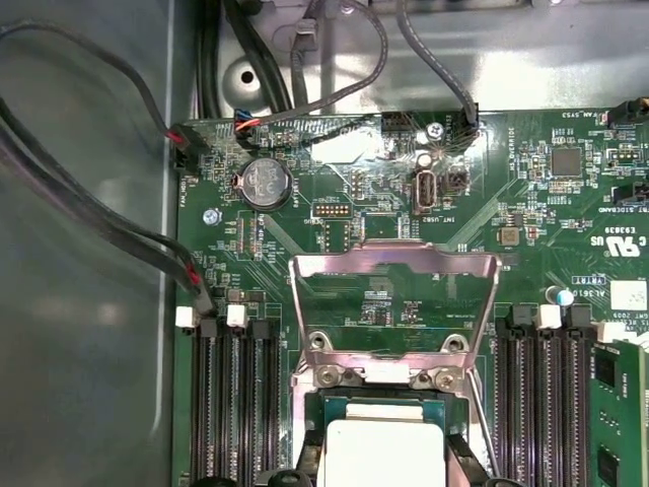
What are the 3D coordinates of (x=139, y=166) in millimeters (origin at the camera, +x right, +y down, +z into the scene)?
(-69, -31, 147)

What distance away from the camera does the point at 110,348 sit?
132 millimetres

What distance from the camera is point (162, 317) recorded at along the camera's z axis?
162 millimetres

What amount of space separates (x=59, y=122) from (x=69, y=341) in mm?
62

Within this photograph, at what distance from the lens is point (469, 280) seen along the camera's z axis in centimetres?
15.6

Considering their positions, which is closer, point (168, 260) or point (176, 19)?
point (168, 260)

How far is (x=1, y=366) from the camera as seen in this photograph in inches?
3.71

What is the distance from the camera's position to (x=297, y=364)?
16.0 centimetres

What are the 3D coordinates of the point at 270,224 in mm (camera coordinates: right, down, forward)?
(-22, -10, 162)

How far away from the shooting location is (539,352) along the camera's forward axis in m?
0.152

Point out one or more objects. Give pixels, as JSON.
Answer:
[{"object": "cpu cover", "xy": [395, 264]}]

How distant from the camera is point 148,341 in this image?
6.03 inches

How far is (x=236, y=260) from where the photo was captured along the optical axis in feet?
0.533

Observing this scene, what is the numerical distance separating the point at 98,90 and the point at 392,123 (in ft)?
0.341

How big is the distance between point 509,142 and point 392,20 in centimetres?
7.6

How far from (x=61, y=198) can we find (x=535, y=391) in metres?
0.166
